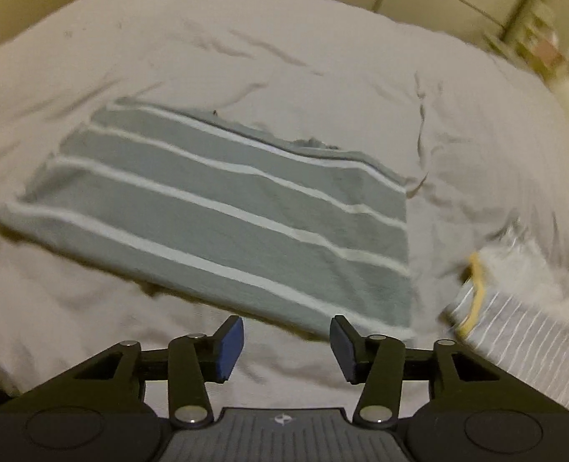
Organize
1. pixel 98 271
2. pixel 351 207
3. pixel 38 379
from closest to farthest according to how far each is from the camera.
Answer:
pixel 38 379 < pixel 98 271 < pixel 351 207

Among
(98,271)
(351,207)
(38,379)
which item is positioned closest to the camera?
(38,379)

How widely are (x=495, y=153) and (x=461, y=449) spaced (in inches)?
23.55

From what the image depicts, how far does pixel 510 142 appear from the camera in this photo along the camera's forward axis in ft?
1.642

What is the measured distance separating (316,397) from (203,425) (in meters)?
0.206

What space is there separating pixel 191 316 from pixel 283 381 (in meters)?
0.093

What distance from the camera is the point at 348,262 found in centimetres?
30.1

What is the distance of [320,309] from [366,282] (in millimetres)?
59

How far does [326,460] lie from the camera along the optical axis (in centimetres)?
4.3

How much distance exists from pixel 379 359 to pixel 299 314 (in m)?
0.179

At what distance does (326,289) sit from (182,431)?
234mm

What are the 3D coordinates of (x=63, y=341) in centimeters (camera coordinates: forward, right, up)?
(20.6, -19.0, -9.1)

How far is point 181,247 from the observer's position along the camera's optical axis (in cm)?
26.8

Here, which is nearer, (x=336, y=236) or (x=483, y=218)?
(x=336, y=236)

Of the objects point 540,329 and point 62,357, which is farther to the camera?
point 540,329

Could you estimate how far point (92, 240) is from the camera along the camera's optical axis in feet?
0.834

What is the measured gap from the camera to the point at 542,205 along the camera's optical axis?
0.433 m

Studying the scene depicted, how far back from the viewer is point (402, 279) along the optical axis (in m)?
0.305

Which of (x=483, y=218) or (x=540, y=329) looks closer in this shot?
(x=540, y=329)

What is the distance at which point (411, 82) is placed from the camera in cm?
59.4

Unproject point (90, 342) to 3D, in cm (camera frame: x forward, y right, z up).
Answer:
(21.4, -16.4, -9.1)

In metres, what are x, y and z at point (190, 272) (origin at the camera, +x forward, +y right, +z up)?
(0.256, -0.080, -0.035)

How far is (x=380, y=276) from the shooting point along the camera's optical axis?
0.985 ft
